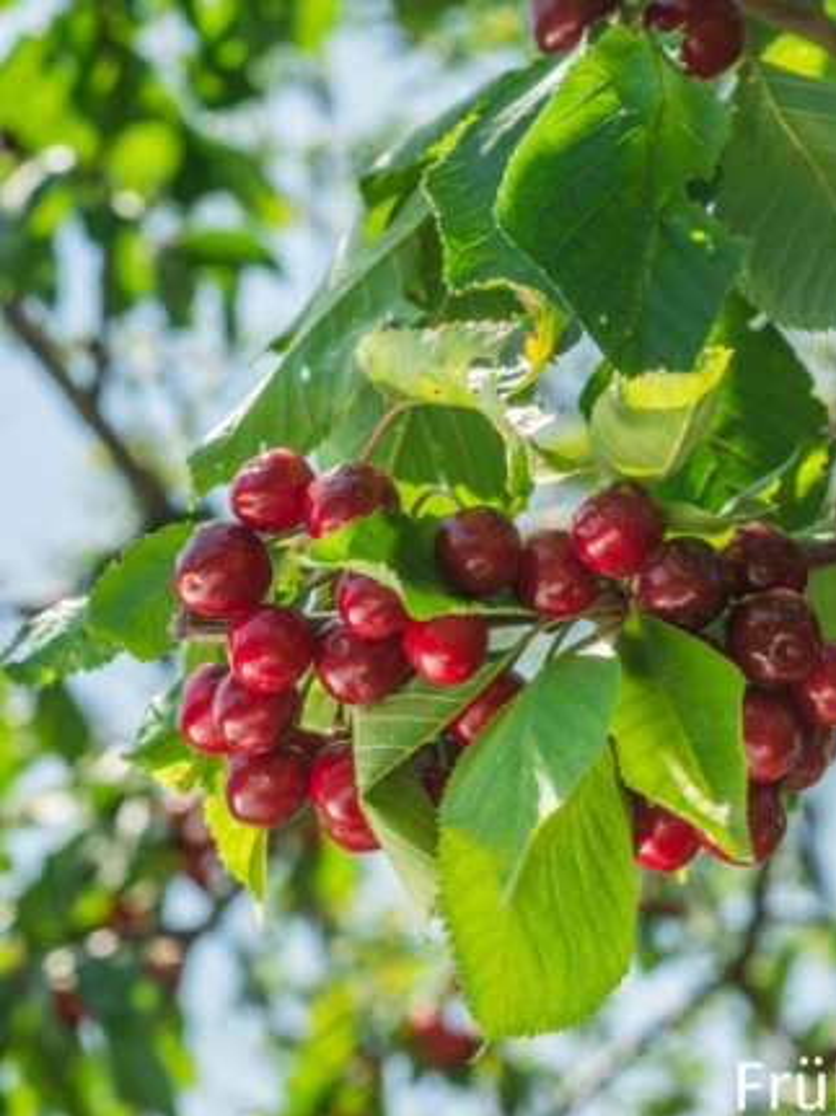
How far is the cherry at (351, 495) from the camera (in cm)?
99.5
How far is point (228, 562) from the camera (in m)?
0.992
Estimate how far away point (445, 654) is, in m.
0.976
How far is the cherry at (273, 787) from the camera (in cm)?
100.4
